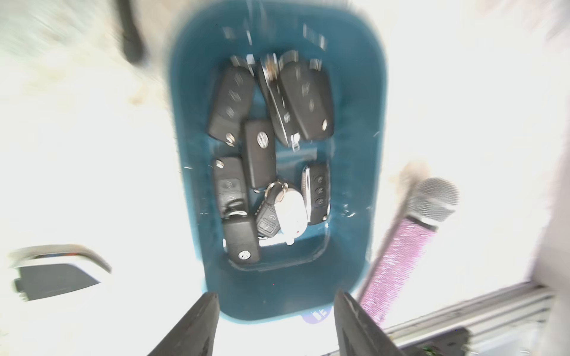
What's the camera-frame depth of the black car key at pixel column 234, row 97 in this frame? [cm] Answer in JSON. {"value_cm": 17.8}
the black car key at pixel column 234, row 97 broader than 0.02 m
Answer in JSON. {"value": true}
